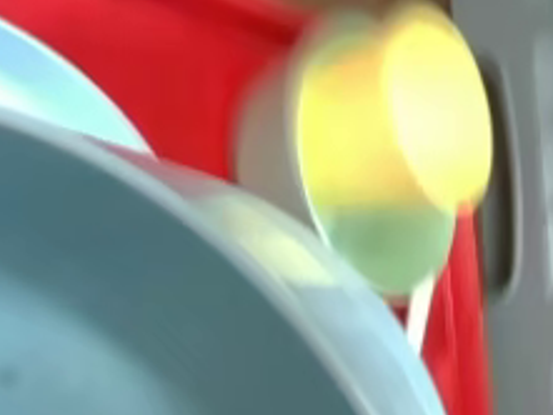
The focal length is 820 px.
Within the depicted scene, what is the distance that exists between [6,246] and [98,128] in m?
0.158

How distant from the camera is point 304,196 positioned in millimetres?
310

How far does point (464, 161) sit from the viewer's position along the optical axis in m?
0.322

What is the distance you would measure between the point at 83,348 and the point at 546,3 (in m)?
0.414

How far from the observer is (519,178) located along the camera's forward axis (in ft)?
1.555

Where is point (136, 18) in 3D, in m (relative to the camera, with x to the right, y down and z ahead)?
(-0.049, -0.069, 0.325)

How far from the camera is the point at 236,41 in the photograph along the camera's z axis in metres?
0.363

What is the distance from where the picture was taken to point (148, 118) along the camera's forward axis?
1.058 ft

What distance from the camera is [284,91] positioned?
31.9 cm

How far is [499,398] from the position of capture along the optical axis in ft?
1.544

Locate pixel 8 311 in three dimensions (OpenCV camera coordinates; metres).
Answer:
(-0.040, 0.016, 0.136)

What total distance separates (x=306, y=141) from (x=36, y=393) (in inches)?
7.42

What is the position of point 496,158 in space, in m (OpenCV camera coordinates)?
(0.136, -0.031, 0.493)

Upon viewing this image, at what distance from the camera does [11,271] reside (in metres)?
0.132

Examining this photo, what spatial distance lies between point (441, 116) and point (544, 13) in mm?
204

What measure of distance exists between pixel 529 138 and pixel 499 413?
0.168 metres

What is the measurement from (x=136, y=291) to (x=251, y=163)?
0.206 metres

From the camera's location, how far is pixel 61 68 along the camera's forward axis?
10.73 inches
